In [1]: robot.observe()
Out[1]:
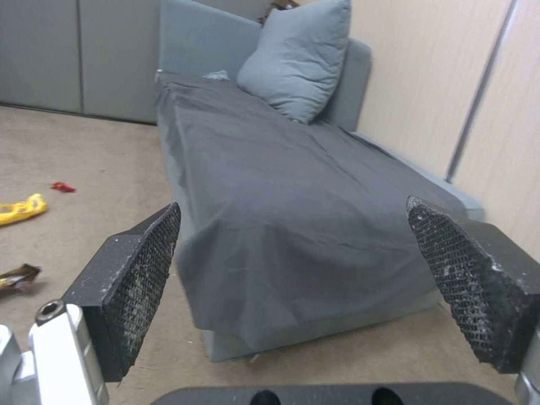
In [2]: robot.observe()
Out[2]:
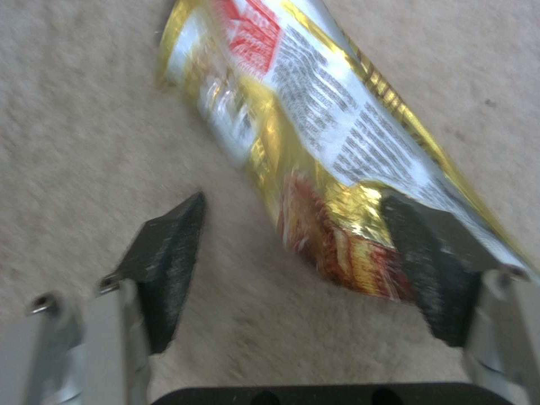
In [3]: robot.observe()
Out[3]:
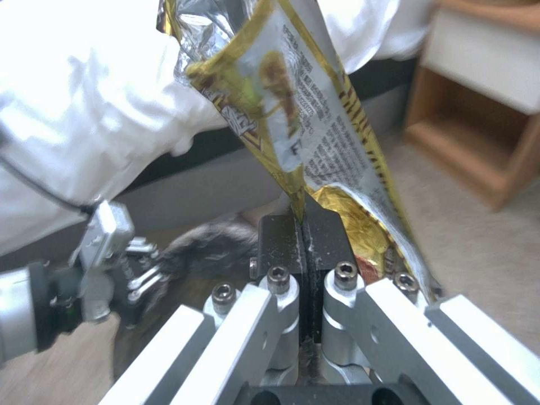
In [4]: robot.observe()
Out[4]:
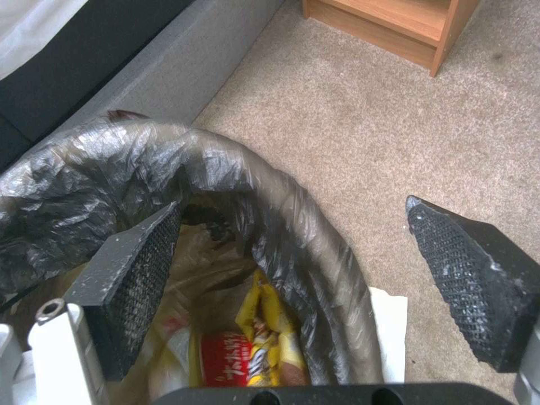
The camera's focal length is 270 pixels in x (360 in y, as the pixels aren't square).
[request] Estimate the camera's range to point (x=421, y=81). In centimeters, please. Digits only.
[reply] 59.2
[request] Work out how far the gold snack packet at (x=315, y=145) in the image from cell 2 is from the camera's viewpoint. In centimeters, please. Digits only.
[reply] 11.7
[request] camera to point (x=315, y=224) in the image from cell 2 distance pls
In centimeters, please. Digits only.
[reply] 11.9
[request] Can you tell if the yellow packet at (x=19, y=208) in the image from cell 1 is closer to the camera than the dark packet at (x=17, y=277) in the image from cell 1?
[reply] no
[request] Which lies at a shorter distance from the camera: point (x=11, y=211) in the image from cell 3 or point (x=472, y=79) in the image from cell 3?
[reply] point (x=11, y=211) in the image from cell 3
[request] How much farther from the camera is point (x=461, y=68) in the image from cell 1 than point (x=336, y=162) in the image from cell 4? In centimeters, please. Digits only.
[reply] 25.2
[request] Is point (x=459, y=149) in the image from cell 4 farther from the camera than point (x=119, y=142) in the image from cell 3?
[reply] no
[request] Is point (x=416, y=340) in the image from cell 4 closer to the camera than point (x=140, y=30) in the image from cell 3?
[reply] yes
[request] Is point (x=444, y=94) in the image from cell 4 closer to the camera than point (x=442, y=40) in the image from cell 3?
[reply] yes
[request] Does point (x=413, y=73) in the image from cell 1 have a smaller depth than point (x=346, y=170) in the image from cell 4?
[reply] no
